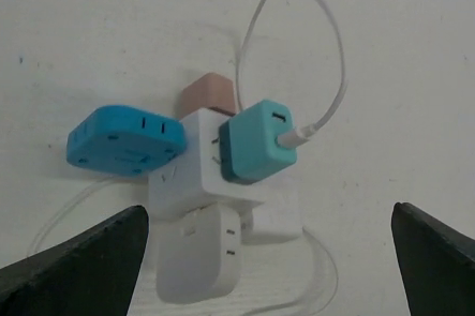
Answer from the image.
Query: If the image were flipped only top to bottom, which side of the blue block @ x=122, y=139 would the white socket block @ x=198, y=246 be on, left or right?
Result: right
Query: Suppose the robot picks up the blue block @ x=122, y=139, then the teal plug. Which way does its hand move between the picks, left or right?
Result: right
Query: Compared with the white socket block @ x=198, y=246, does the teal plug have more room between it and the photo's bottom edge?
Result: yes
